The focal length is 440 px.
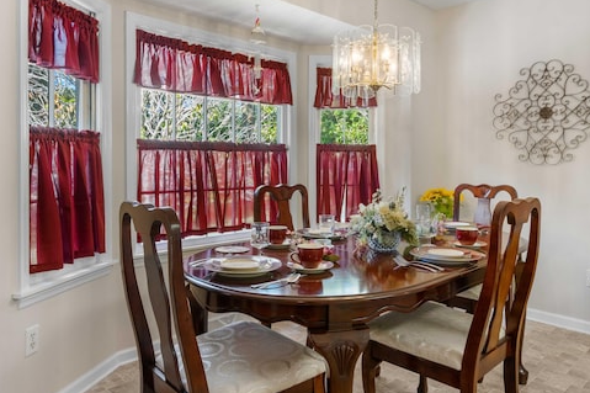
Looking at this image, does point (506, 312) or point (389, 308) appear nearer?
point (389, 308)

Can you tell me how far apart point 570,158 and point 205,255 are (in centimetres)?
287

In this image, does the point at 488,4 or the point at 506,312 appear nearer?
the point at 506,312

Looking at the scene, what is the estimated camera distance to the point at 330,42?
367 centimetres

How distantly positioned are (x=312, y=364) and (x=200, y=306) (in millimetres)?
562

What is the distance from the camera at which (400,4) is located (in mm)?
3680

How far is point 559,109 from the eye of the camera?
10.9 feet

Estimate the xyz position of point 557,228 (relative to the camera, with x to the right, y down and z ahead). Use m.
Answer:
(2.08, 0.25, 3.42)

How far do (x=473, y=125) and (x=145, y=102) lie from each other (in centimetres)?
278

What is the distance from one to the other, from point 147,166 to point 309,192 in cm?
141

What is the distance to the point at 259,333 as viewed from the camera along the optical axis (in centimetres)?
188

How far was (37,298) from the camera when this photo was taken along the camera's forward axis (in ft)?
7.24

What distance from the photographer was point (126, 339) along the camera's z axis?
286cm

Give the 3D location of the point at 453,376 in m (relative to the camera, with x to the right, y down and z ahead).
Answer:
(0.62, 0.70, 1.72)

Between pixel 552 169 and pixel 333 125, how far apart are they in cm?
182

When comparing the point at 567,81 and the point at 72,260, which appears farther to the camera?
the point at 567,81

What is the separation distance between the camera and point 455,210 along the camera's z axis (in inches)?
126

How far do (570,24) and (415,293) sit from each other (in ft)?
9.32

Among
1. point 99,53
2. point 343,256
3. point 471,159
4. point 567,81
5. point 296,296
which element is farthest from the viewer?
point 471,159

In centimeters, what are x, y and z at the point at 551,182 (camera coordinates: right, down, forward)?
(205, -11, 343)

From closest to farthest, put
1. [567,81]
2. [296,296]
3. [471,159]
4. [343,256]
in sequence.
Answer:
[296,296] < [343,256] < [567,81] < [471,159]

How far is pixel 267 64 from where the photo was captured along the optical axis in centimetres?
350

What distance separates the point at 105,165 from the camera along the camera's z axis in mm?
2667
